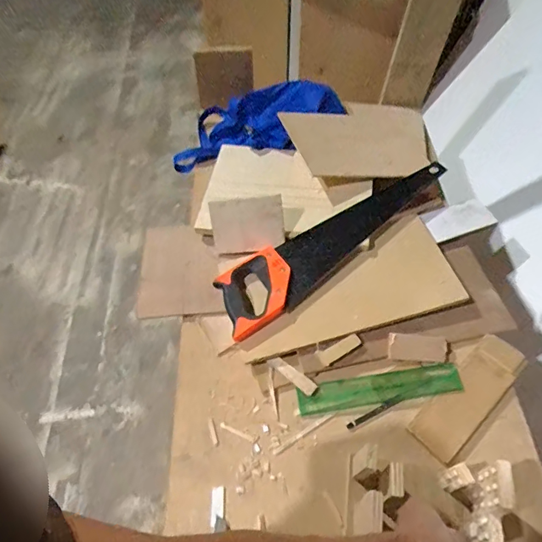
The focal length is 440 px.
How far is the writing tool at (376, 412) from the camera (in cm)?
67.7
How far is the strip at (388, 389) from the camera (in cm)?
69.2
